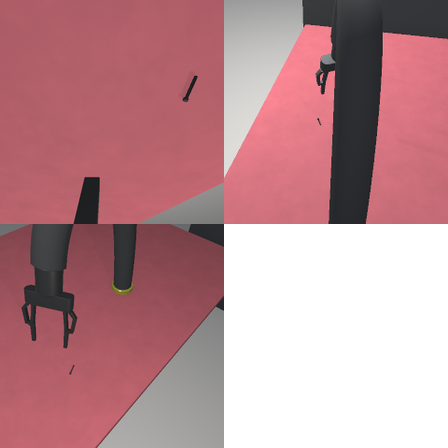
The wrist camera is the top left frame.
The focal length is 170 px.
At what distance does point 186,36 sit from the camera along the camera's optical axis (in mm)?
166

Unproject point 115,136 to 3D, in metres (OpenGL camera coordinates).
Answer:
(0.005, -0.036, -0.257)

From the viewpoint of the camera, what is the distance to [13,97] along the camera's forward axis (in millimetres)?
219

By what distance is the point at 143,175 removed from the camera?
32.1 cm

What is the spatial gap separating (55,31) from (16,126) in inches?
6.10

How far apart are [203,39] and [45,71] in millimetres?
166

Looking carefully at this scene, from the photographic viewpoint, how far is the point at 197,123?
0.23m

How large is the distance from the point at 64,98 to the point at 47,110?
3.4 centimetres

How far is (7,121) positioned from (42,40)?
0.448 ft

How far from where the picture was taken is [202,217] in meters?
1.93

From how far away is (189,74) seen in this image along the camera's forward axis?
19.1 centimetres

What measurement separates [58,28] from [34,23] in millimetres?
22

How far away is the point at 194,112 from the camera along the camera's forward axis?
0.22m

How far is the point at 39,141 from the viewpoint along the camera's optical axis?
271mm

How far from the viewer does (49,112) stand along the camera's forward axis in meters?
0.23

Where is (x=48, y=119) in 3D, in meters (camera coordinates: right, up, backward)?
(-0.088, -0.010, -0.241)

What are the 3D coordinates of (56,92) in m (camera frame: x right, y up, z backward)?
(-0.068, 0.024, -0.212)
